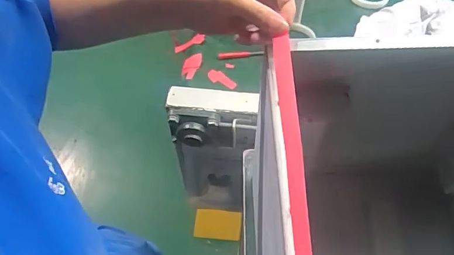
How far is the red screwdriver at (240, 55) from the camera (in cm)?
78.3
